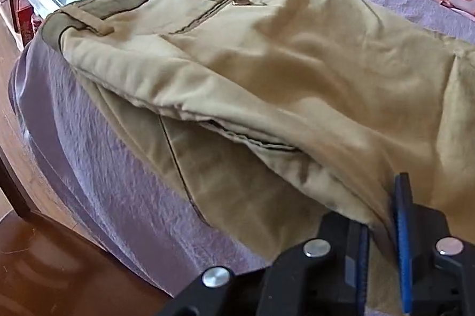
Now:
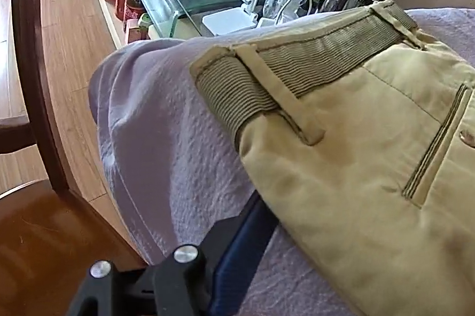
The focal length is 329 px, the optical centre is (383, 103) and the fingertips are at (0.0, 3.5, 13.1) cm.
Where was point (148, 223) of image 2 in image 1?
[61, 175]
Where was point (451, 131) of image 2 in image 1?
[226, 3]
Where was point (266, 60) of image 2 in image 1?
[83, 8]
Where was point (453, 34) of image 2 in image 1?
out of view
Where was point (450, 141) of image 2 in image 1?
[222, 8]
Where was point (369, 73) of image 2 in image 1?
out of view
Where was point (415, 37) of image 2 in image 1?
out of view
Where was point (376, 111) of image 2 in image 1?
[162, 12]
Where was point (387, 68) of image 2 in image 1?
out of view
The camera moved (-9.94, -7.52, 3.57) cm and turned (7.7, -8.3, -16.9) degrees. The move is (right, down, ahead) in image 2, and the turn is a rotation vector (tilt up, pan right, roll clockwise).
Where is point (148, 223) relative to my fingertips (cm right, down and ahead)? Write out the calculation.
Same point in image 1: (61, 175)
Lens distortion: too large to triangulate
Depth by eye ~ 15.9 cm
Right of the camera ~ -15.0 cm
Down from the camera ~ 7.6 cm
Offset = (right, down, depth) - fingertips = (-15.0, 7.6, 15.9) - (0.0, 3.5, 13.1) = (-15.0, 4.1, 2.8) cm
Would the fingertips close on that exact spot? no
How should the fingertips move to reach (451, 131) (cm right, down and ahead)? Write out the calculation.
Same point in image 1: (226, 3)
Lens distortion: too large to triangulate
Depth by eye ~ 17.3 cm
Right of the camera = (x - centre x) * depth / focal length = (451 - 383) * 17.3 / 329 = 3.6 cm
Down from the camera = (y - centre y) * depth / focal length = (131 - 103) * 17.3 / 329 = 1.5 cm
Offset = (right, down, depth) - fingertips = (3.6, 1.5, 17.3) - (0.0, 3.5, 13.1) = (3.6, -2.0, 4.2) cm
Would the fingertips close on that exact spot? no
